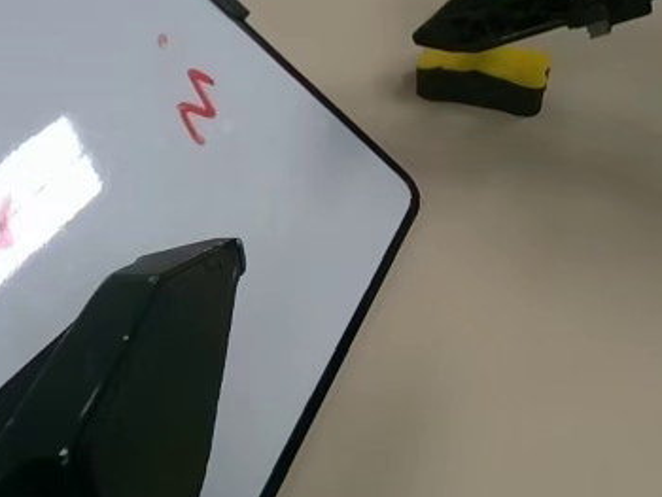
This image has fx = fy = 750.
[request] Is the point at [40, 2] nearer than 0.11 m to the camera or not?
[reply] No
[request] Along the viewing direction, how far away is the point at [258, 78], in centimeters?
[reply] Roughly 30 cm
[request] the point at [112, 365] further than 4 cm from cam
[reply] Yes
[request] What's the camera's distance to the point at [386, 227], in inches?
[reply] Roughly 12 in
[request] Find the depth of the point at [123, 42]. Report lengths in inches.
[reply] Roughly 11 in
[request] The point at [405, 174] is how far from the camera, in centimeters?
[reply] Roughly 32 cm
